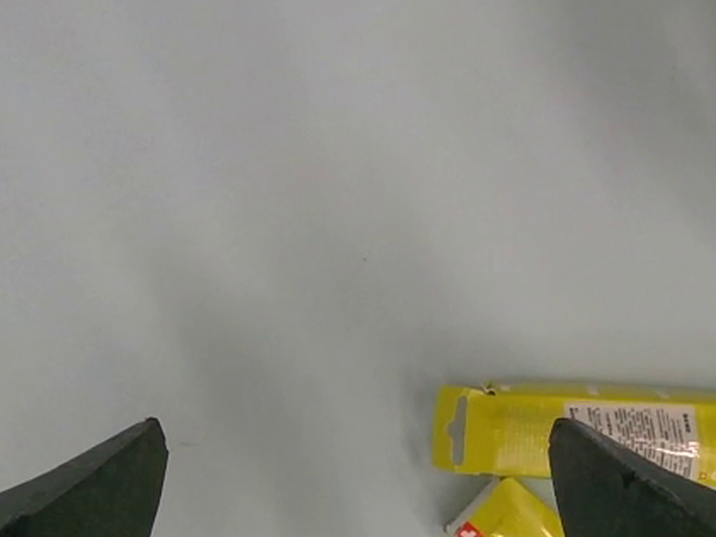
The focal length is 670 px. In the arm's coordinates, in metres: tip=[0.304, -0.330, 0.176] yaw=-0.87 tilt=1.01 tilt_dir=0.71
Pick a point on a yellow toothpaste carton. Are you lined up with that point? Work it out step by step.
Yellow toothpaste carton: pixel (505, 531)
Spot straight below the gripper: (367, 440)
Offset right in the picture ≈ 0.057 m
Offset up in the picture ≈ -0.038 m
Picture right, in the arm's axes = (cos(yaw), sin(yaw)) = (cos(-0.87), sin(-0.87)) = (0.645, -0.764)
Picture up, in the arm's axes = (-sin(yaw), cos(yaw)) = (0.764, 0.645)
Move = offset right × picture right + offset up × picture up = 0.057 × (0.645, -0.764) + (-0.038) × (0.764, 0.645) = (0.008, -0.068) m
Target = tip + move = (0.304, -0.330) + (0.008, -0.068) = (0.312, -0.398) m
Distance to move = √(0.008² + (-0.068)²) = 0.068 m
Lined up (within 0.02 m)? 0.068 ≥ 0.02, so no
